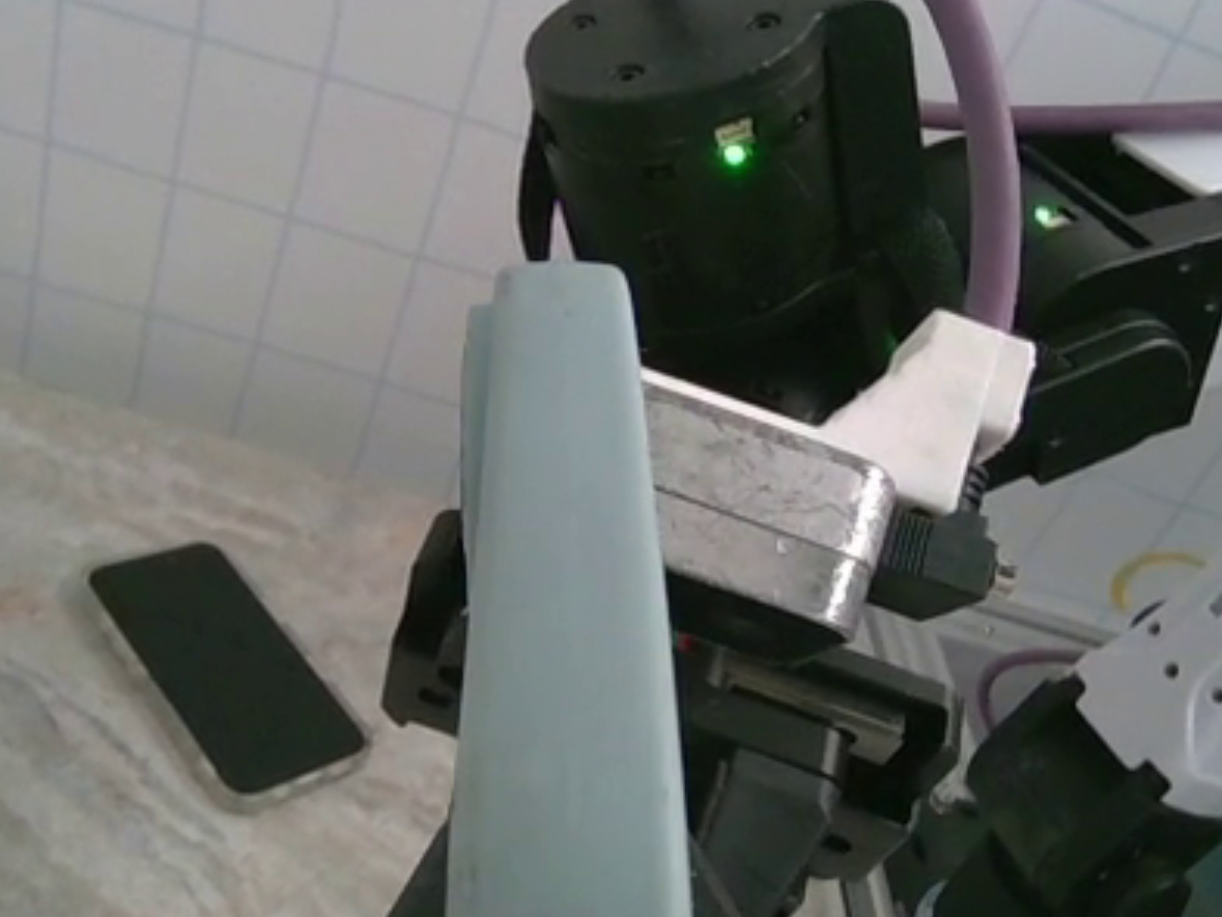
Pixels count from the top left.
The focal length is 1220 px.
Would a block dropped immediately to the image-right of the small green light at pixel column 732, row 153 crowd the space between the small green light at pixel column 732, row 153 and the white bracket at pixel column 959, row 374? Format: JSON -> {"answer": "yes"}
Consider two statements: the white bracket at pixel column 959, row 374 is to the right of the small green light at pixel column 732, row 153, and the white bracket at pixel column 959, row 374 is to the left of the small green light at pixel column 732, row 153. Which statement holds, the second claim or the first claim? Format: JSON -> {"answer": "the first claim"}
